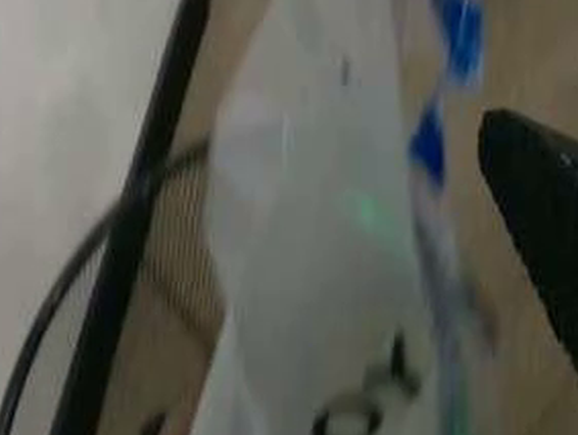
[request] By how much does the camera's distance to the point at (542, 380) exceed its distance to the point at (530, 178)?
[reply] 40.3 centimetres
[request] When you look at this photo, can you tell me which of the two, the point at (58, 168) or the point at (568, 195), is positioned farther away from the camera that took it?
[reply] the point at (58, 168)
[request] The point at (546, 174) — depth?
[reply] 11.3 centimetres
